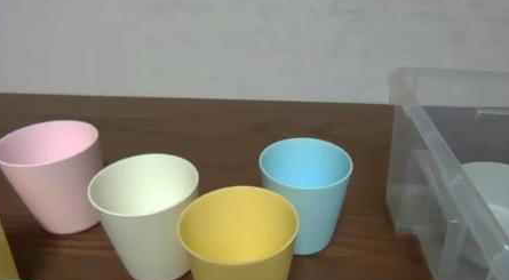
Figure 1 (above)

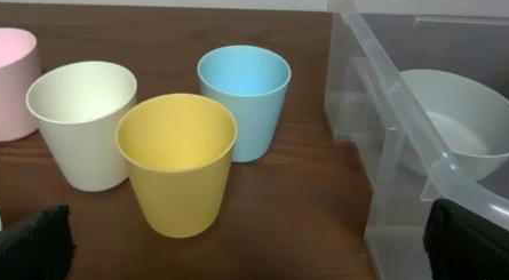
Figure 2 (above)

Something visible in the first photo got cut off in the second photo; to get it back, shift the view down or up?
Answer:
up
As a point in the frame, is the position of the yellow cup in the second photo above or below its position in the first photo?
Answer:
above
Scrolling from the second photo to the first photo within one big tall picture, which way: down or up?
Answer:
up
